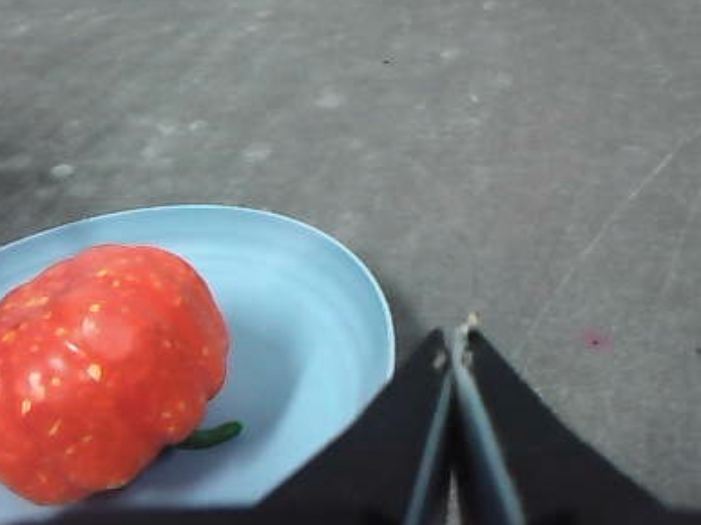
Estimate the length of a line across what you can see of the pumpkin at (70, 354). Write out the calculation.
True size ≈ 6.8 cm
Endpoints: (18, 288), (153, 458)
Apparent size = √((153 − 18)² + (458 − 288)²) = 217 px
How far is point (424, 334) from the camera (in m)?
0.309
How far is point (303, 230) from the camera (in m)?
0.328
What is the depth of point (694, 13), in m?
0.536
